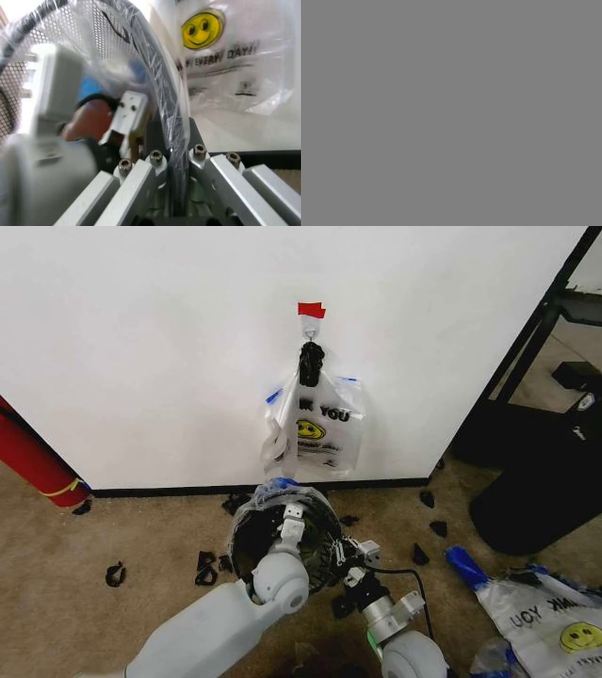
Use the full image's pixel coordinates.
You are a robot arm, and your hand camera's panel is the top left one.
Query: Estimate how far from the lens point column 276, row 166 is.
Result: About 0.438 metres.
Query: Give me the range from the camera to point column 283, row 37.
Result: 0.268 metres or so.
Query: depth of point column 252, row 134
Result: It's roughly 0.437 metres from the lens.
